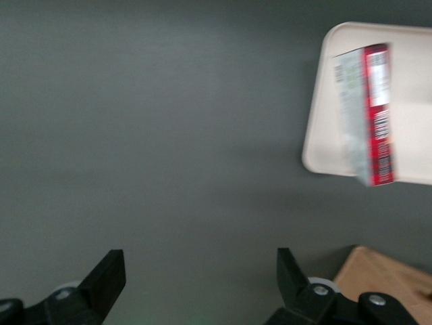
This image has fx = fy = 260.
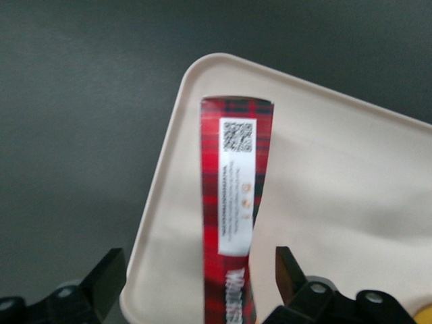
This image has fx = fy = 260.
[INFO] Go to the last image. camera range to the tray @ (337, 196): 25.6 cm
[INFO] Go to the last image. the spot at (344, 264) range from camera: 26.5 cm
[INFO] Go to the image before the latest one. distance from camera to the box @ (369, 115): 38.3 cm
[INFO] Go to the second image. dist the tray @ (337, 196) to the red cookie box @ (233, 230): 16.8 cm
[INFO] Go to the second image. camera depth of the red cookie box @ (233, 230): 13.0 cm
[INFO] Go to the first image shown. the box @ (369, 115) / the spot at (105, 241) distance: 58.0 cm
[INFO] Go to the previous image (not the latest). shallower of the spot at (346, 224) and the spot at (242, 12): the spot at (242, 12)
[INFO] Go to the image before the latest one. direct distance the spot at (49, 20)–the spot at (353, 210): 68.8 cm
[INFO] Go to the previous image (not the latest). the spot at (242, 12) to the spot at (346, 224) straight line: 46.2 cm
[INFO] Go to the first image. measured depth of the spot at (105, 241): 59.4 cm
